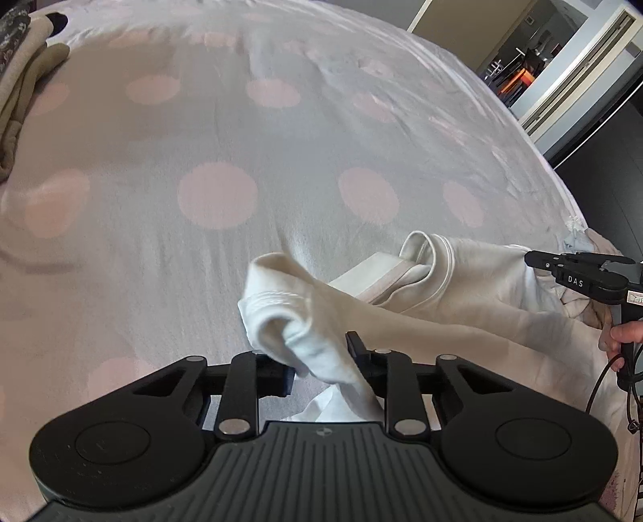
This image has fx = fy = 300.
Which has the lower depth value, point column 544, row 237 or point column 568, row 175? point column 544, row 237
the depth at point column 343, row 81? about 400 millimeters
Q: distance between point column 568, row 175 and point column 544, row 237? about 1451 millimeters
nearer the camera? point column 247, row 205 or point column 521, row 284 point column 247, row 205
Guess how far point column 186, row 187 is from the lens. about 227 millimeters
